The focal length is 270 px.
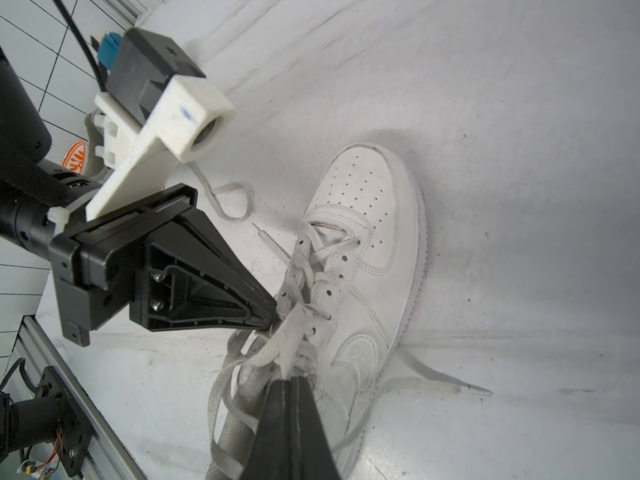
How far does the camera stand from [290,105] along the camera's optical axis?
0.33m

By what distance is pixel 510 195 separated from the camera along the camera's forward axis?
0.22 metres

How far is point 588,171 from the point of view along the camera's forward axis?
0.20 m

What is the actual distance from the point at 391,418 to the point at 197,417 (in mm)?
219

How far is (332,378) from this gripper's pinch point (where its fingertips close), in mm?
70

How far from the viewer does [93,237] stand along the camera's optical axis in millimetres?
111

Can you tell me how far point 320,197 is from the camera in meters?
0.22

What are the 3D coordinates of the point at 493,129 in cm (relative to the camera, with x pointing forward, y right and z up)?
(23.1, 13.5, 8.2)

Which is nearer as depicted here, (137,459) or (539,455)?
(539,455)

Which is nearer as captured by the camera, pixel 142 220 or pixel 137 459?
pixel 142 220

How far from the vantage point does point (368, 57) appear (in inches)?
11.57

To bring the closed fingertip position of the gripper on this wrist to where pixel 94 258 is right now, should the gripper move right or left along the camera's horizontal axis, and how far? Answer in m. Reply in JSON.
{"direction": "left", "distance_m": 0.086}

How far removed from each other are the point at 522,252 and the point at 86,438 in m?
0.58

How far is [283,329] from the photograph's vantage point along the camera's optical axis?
144mm

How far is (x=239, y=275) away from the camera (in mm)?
152

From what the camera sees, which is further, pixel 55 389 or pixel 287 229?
pixel 55 389

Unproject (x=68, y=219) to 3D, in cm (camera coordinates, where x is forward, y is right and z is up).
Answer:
(12.1, -12.8, 1.0)

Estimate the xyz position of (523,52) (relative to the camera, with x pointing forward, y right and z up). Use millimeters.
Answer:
(234, 159, 139)

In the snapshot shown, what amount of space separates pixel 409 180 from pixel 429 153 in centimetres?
5.5

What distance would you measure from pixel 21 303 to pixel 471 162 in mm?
895

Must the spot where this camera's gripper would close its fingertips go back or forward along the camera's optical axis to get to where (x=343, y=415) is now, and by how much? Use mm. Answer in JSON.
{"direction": "forward", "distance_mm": 64}

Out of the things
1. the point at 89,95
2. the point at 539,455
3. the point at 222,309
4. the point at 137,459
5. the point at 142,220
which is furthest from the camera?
the point at 89,95

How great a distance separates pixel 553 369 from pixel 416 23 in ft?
0.97

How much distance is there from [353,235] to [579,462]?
17.8 centimetres

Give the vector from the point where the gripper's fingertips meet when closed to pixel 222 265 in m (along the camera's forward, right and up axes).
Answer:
(0.053, -0.045, 0.037)

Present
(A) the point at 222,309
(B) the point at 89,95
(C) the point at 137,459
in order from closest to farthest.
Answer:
(A) the point at 222,309 → (C) the point at 137,459 → (B) the point at 89,95

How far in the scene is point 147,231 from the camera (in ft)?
0.41
